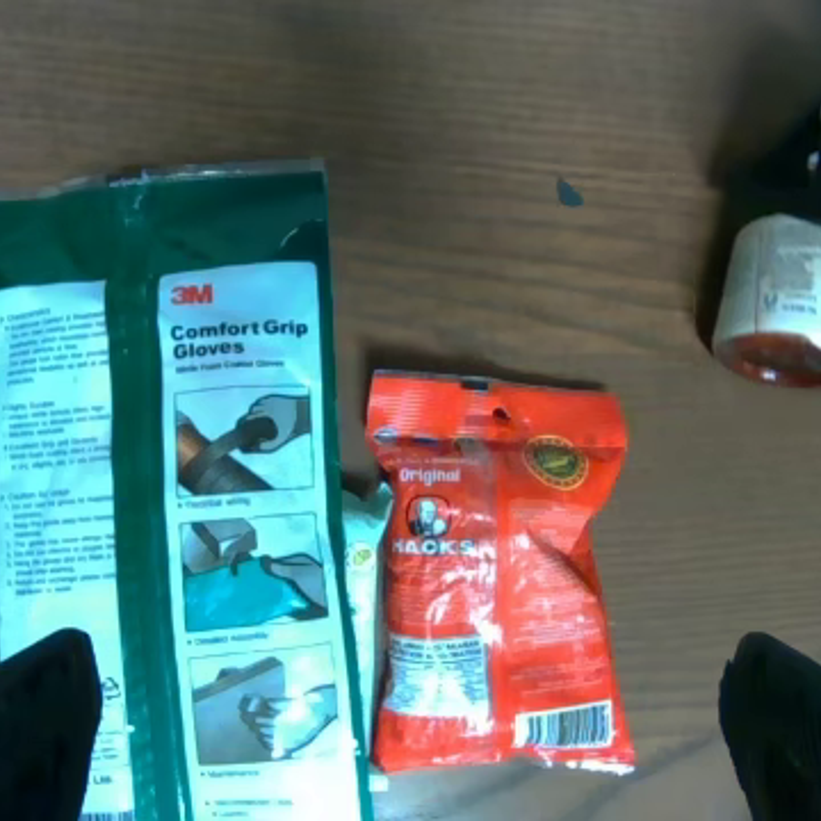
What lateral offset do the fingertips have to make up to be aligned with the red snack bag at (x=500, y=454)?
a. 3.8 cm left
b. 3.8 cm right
b.
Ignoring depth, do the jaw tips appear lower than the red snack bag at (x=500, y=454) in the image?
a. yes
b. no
a.
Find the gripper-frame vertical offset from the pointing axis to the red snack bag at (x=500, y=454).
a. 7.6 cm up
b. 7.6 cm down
b.
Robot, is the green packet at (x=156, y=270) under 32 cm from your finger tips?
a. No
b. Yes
b.
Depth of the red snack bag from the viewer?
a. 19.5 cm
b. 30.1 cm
b.
